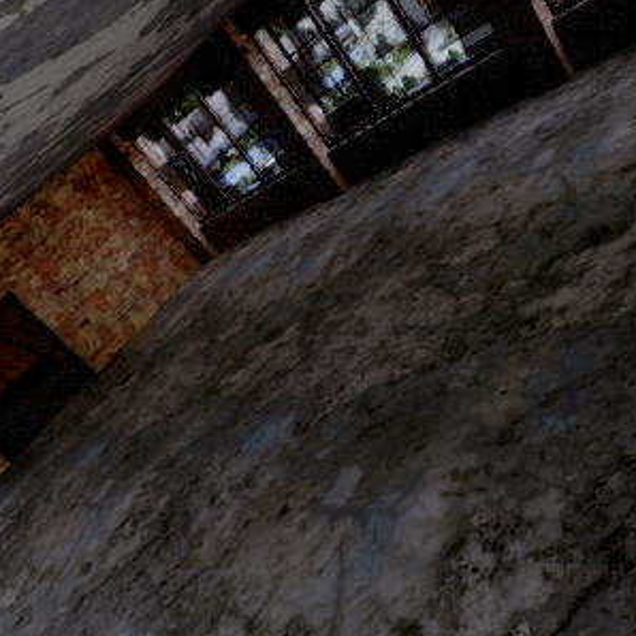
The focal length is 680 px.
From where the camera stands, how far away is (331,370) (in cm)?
670

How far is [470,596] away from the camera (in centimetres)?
329

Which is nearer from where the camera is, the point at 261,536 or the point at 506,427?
the point at 506,427

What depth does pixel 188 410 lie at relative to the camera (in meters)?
8.58

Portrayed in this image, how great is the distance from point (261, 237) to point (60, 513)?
712cm

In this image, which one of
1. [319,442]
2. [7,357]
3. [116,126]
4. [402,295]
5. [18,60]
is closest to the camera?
[18,60]

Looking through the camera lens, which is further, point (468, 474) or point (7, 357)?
point (7, 357)

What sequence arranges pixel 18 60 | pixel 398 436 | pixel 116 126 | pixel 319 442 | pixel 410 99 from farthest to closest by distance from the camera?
pixel 116 126
pixel 410 99
pixel 319 442
pixel 398 436
pixel 18 60

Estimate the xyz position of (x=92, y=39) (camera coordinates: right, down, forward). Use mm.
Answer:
(-1401, -1721, 4728)

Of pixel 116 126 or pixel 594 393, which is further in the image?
pixel 116 126

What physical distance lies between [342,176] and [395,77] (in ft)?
58.0

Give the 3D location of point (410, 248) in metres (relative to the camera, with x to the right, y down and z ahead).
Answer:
(1.09, -0.76, 7.97)

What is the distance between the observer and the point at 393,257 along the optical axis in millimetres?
8112

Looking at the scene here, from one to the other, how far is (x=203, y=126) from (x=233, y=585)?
46.6m

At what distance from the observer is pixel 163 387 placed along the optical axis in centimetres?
1020

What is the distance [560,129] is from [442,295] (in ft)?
9.45

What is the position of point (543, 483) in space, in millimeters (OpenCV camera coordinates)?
(1246, 919, 3595)

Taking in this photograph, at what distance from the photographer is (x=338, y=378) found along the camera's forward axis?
644 centimetres

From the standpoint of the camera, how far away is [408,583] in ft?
12.0

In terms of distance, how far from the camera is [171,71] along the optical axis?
1249 cm

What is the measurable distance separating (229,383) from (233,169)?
117ft

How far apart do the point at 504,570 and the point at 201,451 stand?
4524mm

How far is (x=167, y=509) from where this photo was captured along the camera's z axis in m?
6.64
